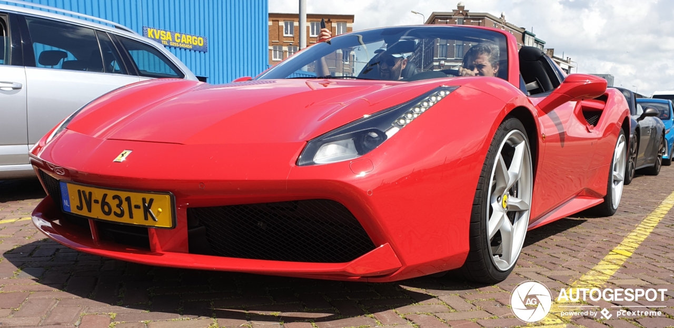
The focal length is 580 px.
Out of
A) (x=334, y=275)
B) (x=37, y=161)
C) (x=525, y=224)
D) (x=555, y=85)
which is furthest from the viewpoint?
(x=555, y=85)

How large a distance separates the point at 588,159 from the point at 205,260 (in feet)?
8.85

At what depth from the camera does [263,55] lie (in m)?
15.6

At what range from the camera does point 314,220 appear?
2023mm

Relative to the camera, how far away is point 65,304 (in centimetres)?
217

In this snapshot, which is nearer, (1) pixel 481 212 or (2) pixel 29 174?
(1) pixel 481 212

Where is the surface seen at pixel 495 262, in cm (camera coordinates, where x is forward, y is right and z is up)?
(254, 69, -43)

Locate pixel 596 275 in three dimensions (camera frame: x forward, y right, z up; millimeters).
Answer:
(2869, 1279, -547)

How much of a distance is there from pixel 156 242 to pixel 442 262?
105 cm

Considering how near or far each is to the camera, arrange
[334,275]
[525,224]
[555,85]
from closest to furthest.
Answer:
[334,275] < [525,224] < [555,85]

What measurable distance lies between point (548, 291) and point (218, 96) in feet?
5.58

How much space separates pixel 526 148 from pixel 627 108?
96.8 inches

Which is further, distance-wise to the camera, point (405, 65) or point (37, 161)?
point (405, 65)

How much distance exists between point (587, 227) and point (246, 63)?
11.9 m

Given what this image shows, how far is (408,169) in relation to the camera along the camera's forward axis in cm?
198

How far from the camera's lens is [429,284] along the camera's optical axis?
254 cm

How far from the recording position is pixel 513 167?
2.71 m

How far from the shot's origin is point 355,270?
1.93 meters

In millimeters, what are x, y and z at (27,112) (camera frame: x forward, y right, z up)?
(4359, -2317, 382)

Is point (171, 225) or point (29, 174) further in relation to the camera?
point (29, 174)

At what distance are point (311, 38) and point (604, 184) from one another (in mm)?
69729

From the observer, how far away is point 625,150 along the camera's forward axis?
490 cm

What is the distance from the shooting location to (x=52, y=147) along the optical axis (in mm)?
2416
